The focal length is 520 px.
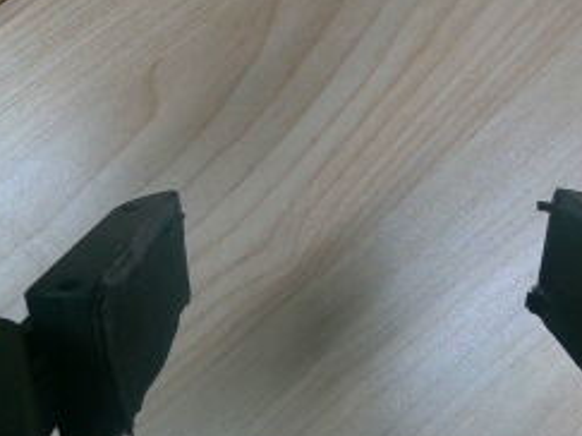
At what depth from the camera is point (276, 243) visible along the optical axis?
163mm

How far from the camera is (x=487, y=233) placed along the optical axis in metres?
0.164

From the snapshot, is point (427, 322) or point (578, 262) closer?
point (578, 262)

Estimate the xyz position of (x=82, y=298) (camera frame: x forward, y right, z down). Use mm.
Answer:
(71, -28, 11)

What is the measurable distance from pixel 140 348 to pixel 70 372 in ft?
0.042

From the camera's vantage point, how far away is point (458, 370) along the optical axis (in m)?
0.157

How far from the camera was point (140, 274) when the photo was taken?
0.284 ft

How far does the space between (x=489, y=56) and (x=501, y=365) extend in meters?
0.103

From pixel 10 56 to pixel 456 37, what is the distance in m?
0.144

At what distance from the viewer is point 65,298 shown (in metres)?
0.071

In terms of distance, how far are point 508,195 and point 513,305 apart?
0.036 metres

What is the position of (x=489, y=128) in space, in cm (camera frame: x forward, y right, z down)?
(17.0, 6.6, -3.0)

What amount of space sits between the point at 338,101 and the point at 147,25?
6.6cm

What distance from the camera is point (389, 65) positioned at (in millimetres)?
173

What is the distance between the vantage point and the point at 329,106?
17.0 cm

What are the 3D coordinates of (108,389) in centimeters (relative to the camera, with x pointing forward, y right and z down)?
(7.5, -2.6, 2.4)

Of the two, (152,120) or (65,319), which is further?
(152,120)

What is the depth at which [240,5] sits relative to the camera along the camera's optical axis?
17.5 cm

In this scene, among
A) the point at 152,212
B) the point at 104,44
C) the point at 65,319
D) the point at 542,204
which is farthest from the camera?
the point at 104,44

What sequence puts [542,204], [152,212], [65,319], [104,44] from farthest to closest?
[104,44] > [542,204] > [152,212] > [65,319]

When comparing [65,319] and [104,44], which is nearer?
[65,319]

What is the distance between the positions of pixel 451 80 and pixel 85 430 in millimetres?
149

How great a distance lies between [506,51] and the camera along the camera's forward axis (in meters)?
0.174
